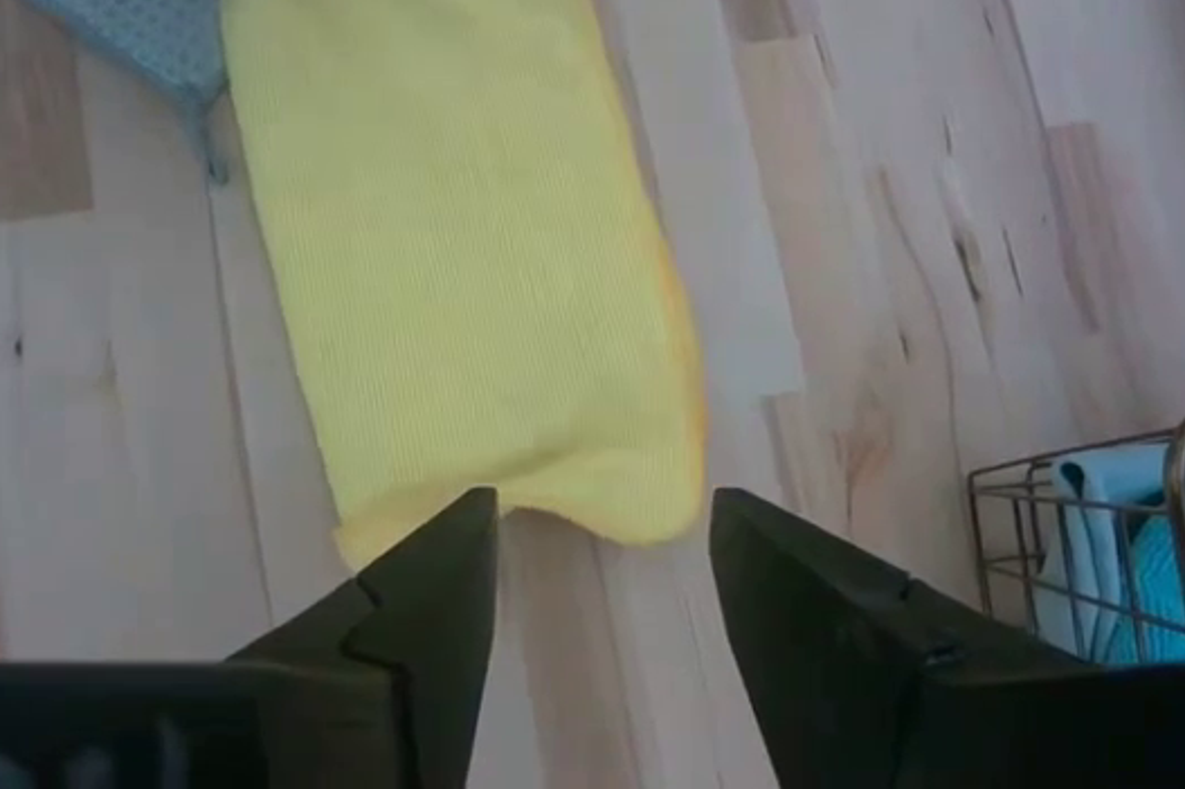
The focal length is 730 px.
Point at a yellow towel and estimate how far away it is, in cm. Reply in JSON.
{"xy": [480, 291], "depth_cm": 26.8}
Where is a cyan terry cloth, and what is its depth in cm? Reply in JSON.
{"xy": [145, 21], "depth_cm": 28.5}
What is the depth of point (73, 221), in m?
0.276
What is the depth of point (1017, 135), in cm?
31.1
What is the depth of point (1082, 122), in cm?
31.4
